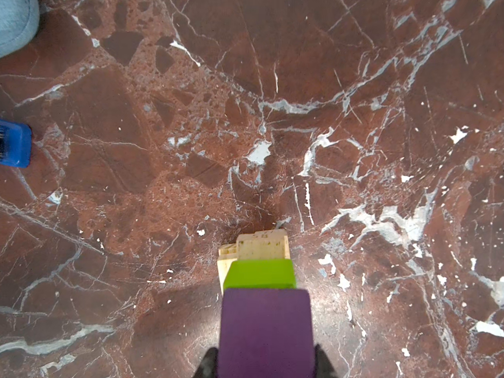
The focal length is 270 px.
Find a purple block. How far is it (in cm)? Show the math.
Position in the image: (265, 359)
Opposite edges: (217, 365), (314, 365)
Size in pixels = 314 − 217 = 97 px
True size ≈ 2.9 cm
Depth = focal length × true size ÷ size in pixels = 270 × 2.9 ÷ 97 = 8.1 cm
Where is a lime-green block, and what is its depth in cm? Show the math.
Position in the image: (252, 273)
Opposite edges: (227, 274), (294, 273)
Size in pixels = √((294 − 227)² + (274 − 273)²) = 67 px
True size ≈ 3.0 cm
Depth = focal length × true size ÷ size in pixels = 270 × 3.0 ÷ 67 = 12.1 cm
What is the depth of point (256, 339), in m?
0.083
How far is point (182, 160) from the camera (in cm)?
21.6
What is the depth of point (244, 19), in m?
0.202
